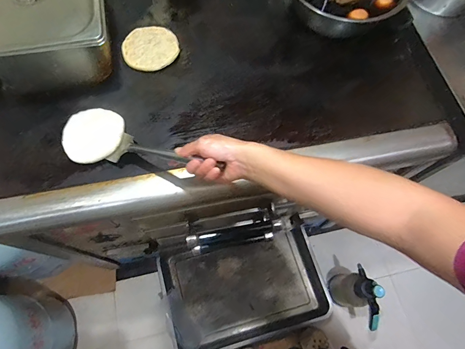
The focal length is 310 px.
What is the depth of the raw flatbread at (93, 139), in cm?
62.6
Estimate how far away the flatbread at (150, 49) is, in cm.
70.8
